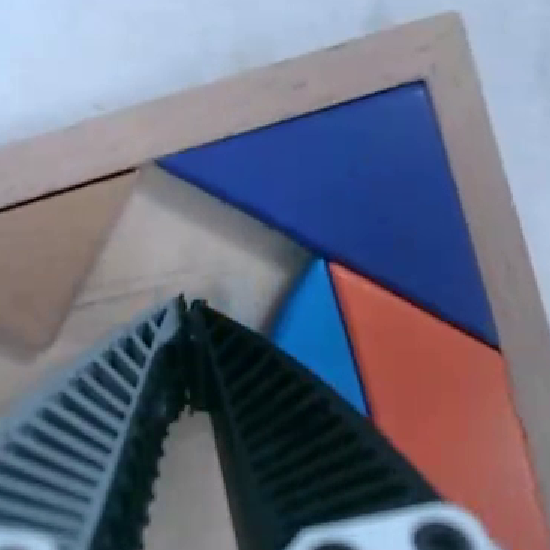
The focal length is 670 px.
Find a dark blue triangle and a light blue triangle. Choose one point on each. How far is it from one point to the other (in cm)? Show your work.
Dark blue triangle: pixel (350, 178), depth ≈ 11.6 cm
Light blue triangle: pixel (310, 332), depth ≈ 11.6 cm
Gap in the image plane ≈ 2.7 cm
Depth gap = 11.6 − 11.6 = 0.0 cm
Straight-line distance = √(gap in the image plane² + depth gap²) = √(2.7² + 0.0²) = 2.7 cm
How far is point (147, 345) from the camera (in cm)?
11.4
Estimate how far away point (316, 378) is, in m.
0.101
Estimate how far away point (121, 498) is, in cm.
8.6
